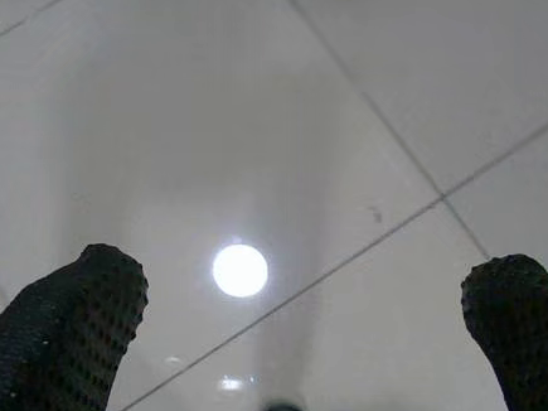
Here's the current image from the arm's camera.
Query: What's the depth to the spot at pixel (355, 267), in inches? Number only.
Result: 24.2
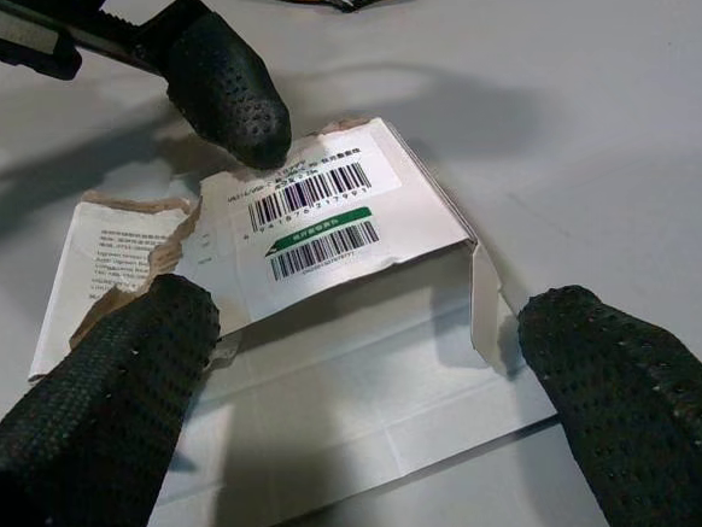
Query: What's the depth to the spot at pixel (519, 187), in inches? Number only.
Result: 5.9
